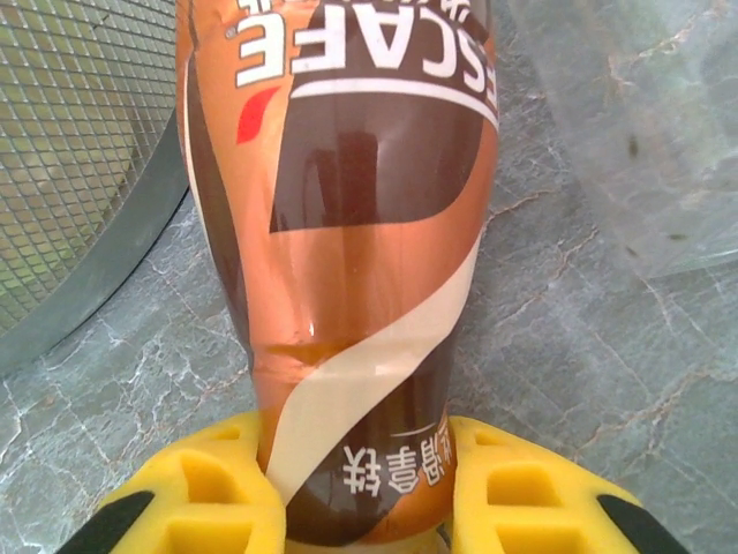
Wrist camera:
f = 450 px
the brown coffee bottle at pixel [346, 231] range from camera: 6.3cm
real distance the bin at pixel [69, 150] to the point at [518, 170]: 10.4cm
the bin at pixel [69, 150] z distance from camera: 10.1cm
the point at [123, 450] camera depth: 11.8cm
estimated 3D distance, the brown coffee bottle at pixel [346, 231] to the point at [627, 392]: 6.8cm
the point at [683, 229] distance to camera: 9.5cm
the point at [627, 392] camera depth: 9.0cm
